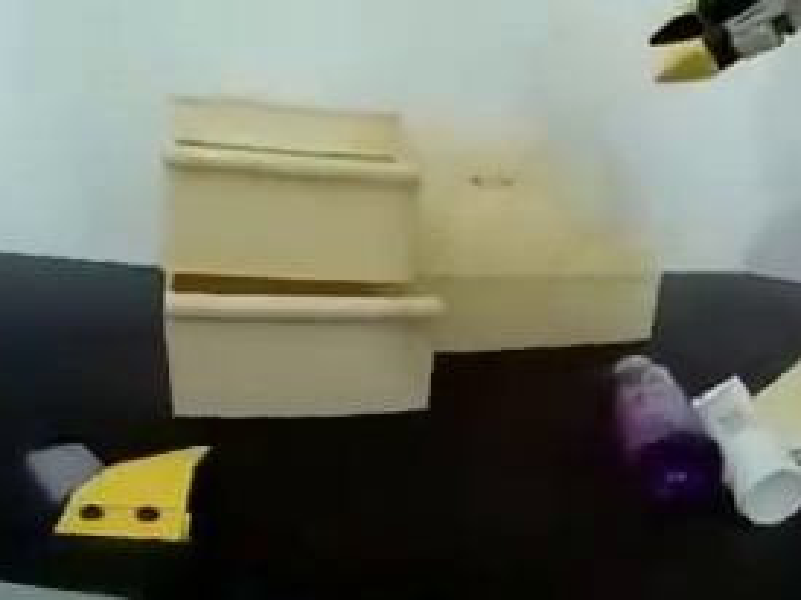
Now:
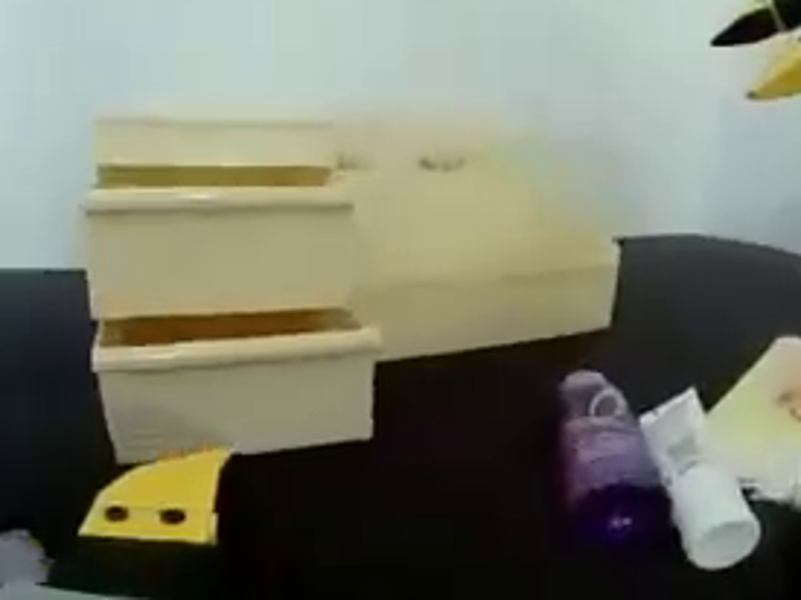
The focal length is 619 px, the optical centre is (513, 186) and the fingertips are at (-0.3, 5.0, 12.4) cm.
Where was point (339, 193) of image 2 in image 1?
[407, 170]
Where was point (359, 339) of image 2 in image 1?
[425, 306]
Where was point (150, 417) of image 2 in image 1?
[214, 368]
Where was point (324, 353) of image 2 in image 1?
[392, 317]
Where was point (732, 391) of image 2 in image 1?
[774, 383]
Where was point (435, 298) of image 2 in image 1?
[487, 295]
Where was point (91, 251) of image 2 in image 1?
[169, 203]
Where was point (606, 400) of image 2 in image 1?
[655, 375]
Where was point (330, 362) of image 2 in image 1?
[397, 326]
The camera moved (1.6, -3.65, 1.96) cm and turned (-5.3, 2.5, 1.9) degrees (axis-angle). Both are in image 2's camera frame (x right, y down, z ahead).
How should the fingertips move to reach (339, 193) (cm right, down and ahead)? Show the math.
In image 1: (407, 170)
Lens distortion: small
Corrected for the turn = (407, 170) rotated by (5.3, -2.5, -1.9) degrees = (377, 116)
Parallax in y = 116 - 193 = -77 px
Pixels from centre = 116 - 186 = -70 px
Depth = (focal length * move down - pixels from centre * move ahead) / parallax = (619 * (-3.65) - (-70) * 1.96) / (-77) = (-2259.35 - (-137.2)) / (-77) = -2122.15 / (-77) = 27.6 cm
Right of the camera ≈ -8.0 cm
Down from the camera ≈ 0.3 cm
Offset = (right, down, depth) - fingertips = (-8.0, 0.3, 27.6) - (-0.3, 5.0, 12.4) = (-7.7, -4.7, 15.2) cm
Between the fingers? no
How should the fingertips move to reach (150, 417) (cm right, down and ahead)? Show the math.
In image 1: (214, 368)
Lens distortion: too large to triangulate
Estimated depth ≈ 21.5 cm
Right of the camera ≈ -15.4 cm
Down from the camera ≈ 9.8 cm
Offset = (right, down, depth) - fingertips = (-15.4, 9.8, 21.5) - (-0.3, 5.0, 12.4) = (-15.1, 4.8, 9.1) cm
Between the fingers? no
